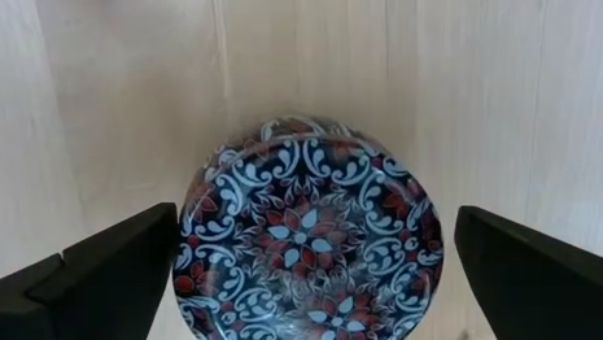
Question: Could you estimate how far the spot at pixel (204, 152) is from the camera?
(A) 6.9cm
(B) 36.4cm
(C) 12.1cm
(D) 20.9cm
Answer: C

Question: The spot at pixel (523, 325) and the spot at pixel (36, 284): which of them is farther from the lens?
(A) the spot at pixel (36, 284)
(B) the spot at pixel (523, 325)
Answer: B

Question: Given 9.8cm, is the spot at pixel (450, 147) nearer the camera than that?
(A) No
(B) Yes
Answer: A

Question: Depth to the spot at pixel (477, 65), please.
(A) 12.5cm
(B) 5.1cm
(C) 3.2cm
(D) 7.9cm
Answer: A

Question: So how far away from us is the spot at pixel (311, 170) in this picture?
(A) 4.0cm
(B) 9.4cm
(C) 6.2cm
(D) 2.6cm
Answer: B

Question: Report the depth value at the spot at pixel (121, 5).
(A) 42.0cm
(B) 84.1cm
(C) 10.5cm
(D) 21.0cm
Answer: C

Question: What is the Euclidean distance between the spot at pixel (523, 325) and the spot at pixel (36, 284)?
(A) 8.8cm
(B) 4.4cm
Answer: A

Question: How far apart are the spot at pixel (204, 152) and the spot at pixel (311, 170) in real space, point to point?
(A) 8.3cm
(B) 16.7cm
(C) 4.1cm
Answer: C

